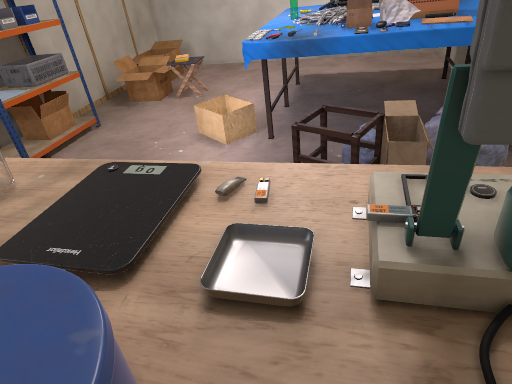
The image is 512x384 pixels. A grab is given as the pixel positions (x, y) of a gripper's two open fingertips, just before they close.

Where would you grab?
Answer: [[248, 192], [278, 192]]

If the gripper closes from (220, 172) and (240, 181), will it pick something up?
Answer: No

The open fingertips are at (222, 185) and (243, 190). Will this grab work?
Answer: Yes

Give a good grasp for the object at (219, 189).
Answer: [[213, 185], [250, 193]]

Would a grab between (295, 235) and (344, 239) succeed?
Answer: No

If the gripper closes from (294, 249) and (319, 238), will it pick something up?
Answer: Yes

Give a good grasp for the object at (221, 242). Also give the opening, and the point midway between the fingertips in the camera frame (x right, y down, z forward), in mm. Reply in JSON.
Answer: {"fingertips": [[205, 260], [233, 263]], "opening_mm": 29, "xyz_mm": [-37, 70, 357]}

